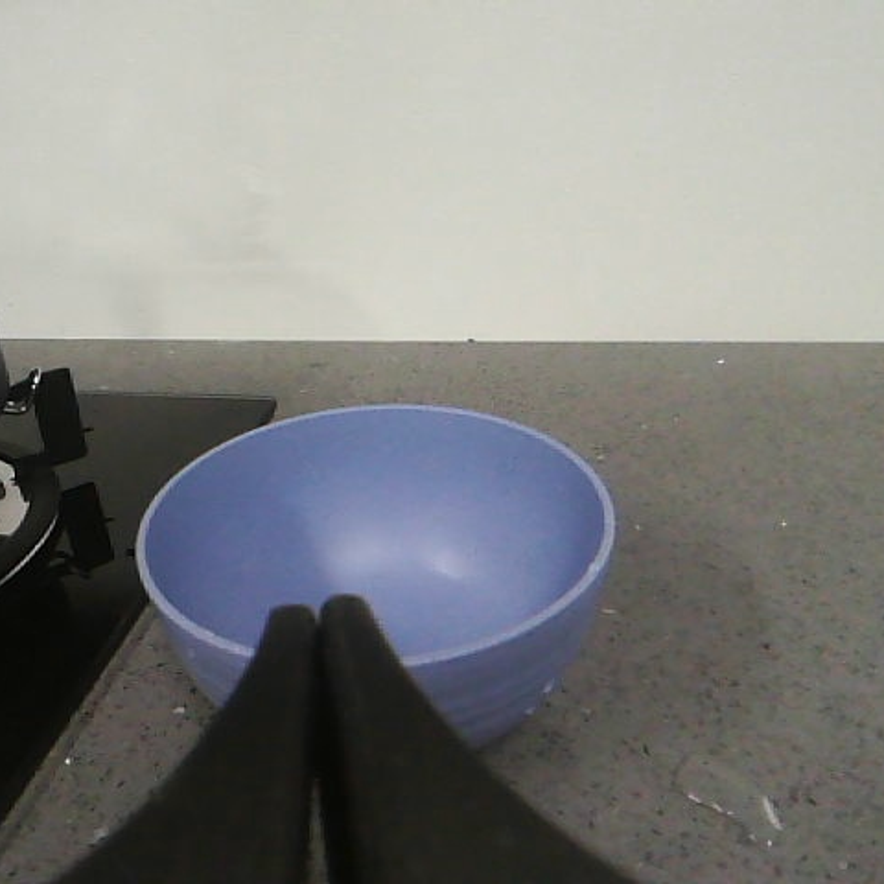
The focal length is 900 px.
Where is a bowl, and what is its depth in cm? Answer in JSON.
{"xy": [455, 516], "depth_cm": 35.2}
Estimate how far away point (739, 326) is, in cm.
56.5
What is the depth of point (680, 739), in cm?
28.4
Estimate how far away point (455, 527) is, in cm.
35.3
